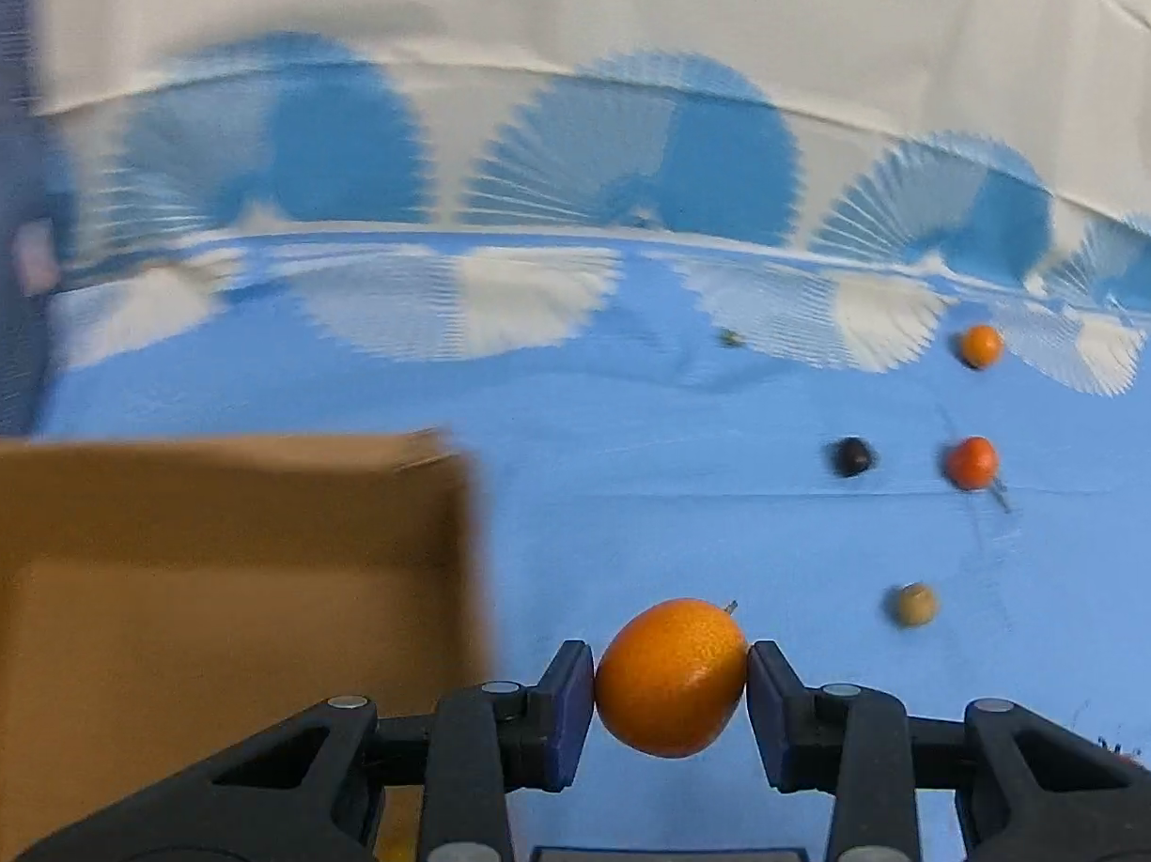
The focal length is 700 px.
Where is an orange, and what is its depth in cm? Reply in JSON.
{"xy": [669, 681], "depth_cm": 13.4}
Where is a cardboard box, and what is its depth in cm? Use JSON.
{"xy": [141, 608], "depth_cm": 27.3}
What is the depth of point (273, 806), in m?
0.062
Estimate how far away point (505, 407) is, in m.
0.428
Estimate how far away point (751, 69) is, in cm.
45.0
